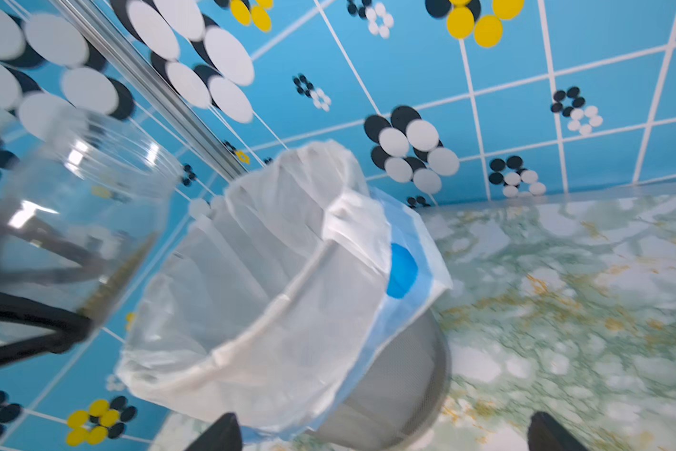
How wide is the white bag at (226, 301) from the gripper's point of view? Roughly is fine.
Looks like 19 centimetres.

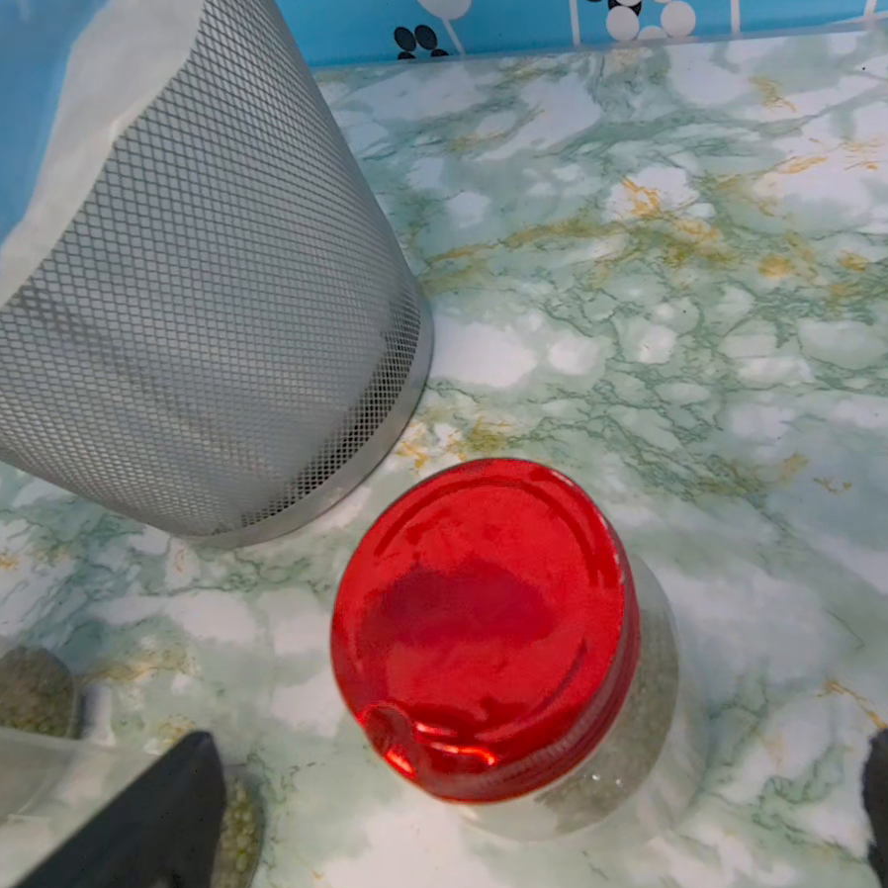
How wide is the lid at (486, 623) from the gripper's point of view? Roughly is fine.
Looks like 6 centimetres.

